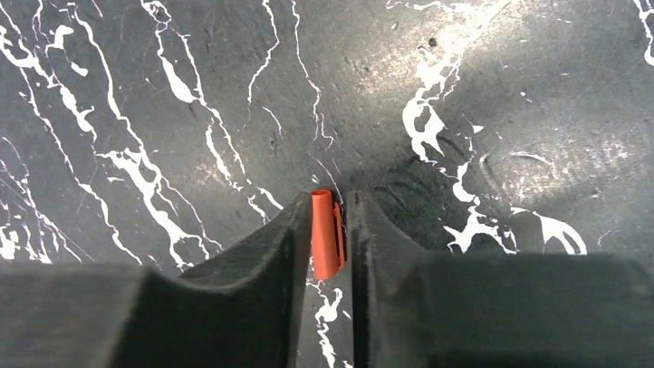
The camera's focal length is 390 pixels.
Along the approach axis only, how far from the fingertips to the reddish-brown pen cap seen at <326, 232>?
6 mm

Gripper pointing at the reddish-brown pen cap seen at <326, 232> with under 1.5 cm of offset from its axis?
no

